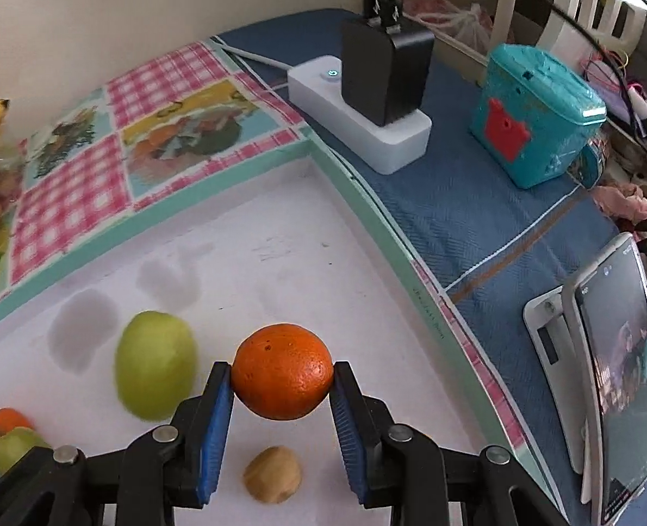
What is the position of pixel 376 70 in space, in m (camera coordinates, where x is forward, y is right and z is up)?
(0.163, 0.033, 0.107)

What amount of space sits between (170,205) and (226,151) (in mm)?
65

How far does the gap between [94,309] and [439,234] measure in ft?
0.689

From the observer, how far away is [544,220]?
19.7cm

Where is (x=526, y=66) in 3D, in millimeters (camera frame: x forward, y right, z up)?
(156, 133, 125)

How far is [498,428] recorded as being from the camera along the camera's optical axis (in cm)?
11.5

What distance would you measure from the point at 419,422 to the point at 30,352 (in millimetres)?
236

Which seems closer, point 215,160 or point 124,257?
point 124,257

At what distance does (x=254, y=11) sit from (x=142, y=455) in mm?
458

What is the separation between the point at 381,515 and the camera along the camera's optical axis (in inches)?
4.74

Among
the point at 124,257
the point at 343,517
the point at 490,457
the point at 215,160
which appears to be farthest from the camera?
the point at 215,160

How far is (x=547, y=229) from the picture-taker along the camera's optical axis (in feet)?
0.636

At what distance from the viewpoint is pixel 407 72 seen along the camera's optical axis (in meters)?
0.163

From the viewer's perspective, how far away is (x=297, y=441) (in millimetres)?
136

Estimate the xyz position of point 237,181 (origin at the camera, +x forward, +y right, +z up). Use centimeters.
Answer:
(17.7, -4.7, 4.6)

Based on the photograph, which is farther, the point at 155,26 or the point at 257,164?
the point at 155,26

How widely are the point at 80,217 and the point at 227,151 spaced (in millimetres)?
118

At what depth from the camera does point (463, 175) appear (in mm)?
213

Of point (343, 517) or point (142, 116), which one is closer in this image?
point (343, 517)

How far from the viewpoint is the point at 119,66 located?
0.292 metres

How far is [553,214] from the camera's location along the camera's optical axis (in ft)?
0.656

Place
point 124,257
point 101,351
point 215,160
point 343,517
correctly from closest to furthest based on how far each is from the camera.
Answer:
point 343,517 → point 101,351 → point 124,257 → point 215,160

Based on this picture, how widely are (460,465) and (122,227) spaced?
187 mm
